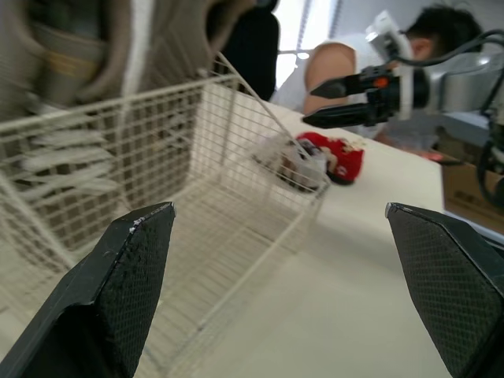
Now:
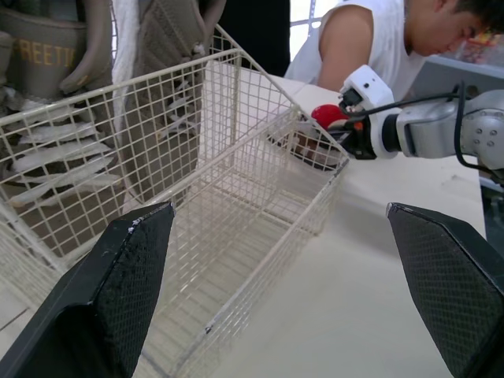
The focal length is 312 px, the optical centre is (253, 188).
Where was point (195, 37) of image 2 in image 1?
[200, 61]
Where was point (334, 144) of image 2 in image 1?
[316, 168]
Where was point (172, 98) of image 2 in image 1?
[172, 115]
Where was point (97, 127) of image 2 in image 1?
[104, 135]
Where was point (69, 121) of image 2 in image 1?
[80, 127]
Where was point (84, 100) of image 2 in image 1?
[97, 109]
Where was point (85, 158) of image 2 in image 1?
[89, 163]
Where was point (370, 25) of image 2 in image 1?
[352, 63]
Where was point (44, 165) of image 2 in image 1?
[52, 166]
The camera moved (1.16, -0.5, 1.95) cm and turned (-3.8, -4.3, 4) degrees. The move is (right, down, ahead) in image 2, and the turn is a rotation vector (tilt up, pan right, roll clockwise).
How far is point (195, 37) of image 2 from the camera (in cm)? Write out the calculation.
In image 1: (200, 61)
Lens distortion: small
Corrected for the turn = (200, 61) rotated by (3.8, 4.3, -4) degrees = (213, 41)
Parallax in x = 213 - 195 = 18 px
Pixels from centre = 213 - 253 = -40 px
Depth = (focal length × move right - pixels from centre × move ahead) / parallax = (312 × 1.16 - (-40) × 1.95) / 18 = (361.92 - (-78)) / 18 = 439.92 / 18 = 24.4 cm
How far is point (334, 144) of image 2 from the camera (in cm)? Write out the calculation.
In image 1: (316, 168)
Lens distortion: small
Corrected for the turn = (316, 168) rotated by (3.8, 4.3, -4) degrees = (339, 141)
Parallax in x = 339 - 334 = 5 px, too small to triangulate
Depth by eye ≈ 31.0 cm
